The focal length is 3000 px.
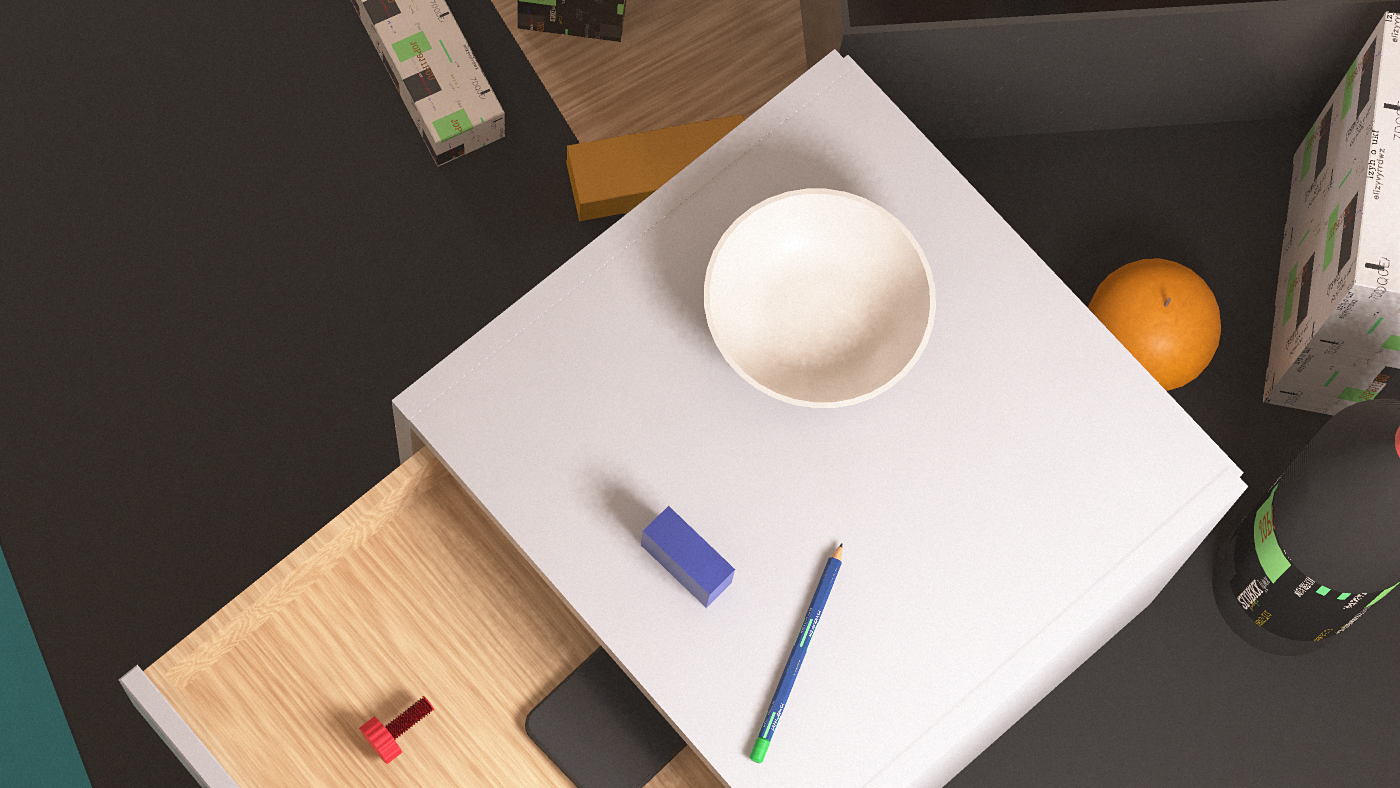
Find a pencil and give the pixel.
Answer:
(796, 657)

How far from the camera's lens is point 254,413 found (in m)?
1.805

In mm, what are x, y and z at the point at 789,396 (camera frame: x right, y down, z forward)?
(46, 1, 1529)

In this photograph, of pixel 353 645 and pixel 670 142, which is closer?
pixel 353 645

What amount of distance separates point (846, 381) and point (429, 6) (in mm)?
450

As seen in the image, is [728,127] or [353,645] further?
[728,127]

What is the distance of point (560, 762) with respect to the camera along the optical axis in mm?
1562

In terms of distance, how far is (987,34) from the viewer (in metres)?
1.734

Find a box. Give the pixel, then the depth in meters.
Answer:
(1343,244), 1.687 meters

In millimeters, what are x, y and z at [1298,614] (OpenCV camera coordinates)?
(341, 125, 1707)

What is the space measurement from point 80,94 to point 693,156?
1.257ft

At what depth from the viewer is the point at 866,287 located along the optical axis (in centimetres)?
157.3

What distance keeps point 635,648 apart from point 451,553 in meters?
0.141

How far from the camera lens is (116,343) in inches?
71.39

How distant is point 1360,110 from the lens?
171.0cm

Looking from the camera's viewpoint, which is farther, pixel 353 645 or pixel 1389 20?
pixel 1389 20

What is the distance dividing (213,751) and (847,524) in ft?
1.119

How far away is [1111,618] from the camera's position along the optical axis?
162.0 centimetres

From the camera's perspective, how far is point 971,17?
1.907m
